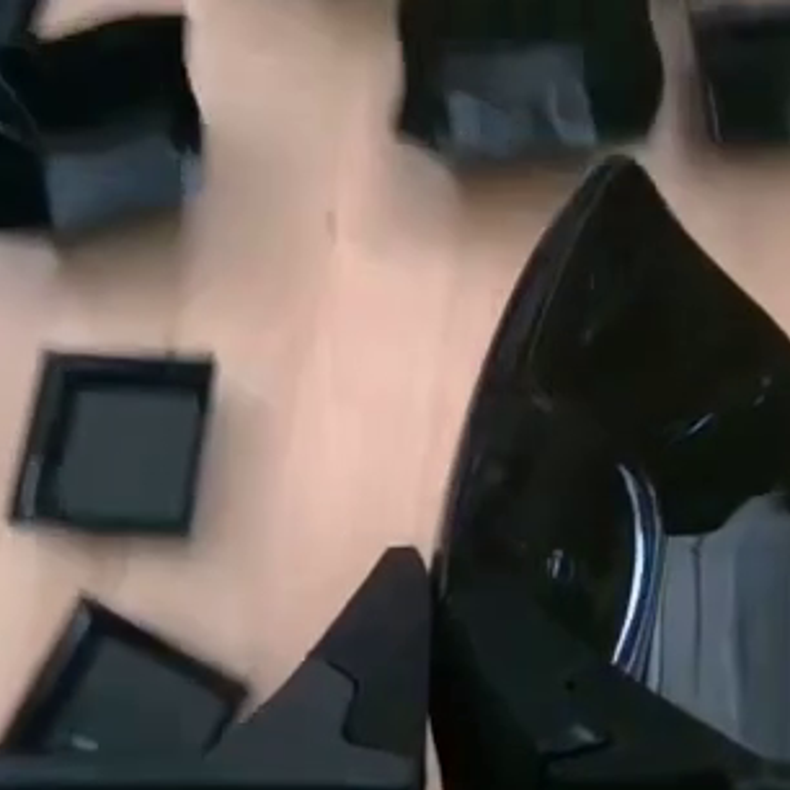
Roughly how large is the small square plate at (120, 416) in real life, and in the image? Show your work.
Physical size ≈ 5.9 cm
Edge pixels: (100, 530), (124, 359)
Size in the image = √((124 − 100)² + (530 − 359)²) = 173 px
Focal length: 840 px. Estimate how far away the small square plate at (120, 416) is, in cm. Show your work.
Distance = focal length × physical size / size in the image = 840 × 5.9 / 173 = 28.6 cm
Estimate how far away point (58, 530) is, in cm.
28.1
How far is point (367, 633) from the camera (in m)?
0.079
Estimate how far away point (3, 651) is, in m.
0.271
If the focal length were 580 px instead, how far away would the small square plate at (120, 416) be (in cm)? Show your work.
Distance = focal length × physical size / size in the image = 580 × 5.9 / 173 = 19.8 cm
